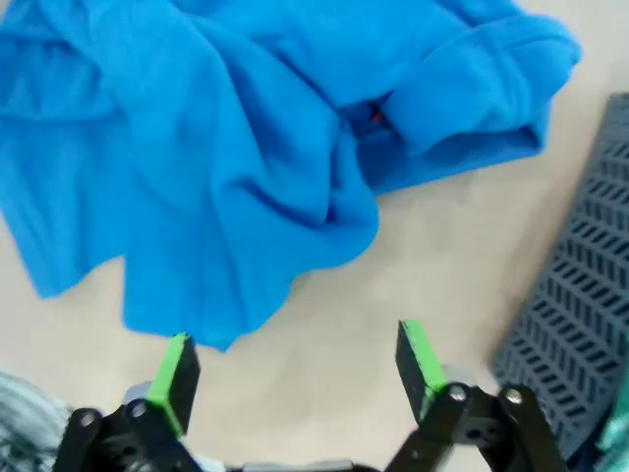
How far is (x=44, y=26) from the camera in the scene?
0.14 metres

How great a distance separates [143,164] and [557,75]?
0.685ft

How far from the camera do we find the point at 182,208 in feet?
0.63

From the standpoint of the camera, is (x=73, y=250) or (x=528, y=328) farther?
(x=528, y=328)

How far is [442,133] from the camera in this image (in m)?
0.15

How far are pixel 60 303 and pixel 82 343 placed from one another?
0.04 m

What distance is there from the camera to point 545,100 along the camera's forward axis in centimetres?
13.1

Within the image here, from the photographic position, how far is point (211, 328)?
229 millimetres

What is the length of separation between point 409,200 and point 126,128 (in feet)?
0.61

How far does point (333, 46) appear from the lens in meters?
0.15

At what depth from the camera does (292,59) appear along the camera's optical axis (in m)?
0.15

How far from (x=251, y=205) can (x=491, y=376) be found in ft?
0.89

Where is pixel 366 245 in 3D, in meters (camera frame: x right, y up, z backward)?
(0.024, 0.001, -0.164)

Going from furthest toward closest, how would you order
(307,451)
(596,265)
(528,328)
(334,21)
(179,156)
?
1. (307,451)
2. (528,328)
3. (596,265)
4. (179,156)
5. (334,21)

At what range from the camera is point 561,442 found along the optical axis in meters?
0.17

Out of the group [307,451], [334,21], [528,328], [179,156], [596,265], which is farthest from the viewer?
[307,451]

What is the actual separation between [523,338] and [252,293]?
0.22 meters

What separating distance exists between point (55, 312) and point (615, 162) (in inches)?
18.08

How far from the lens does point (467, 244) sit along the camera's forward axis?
0.24 meters

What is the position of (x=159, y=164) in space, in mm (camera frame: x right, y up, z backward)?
(-81, 43, -172)

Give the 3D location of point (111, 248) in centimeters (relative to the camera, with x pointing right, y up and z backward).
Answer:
(-14.0, -0.1, -22.1)

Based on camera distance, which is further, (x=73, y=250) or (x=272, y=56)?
(x=73, y=250)

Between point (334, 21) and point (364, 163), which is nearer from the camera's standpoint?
point (334, 21)
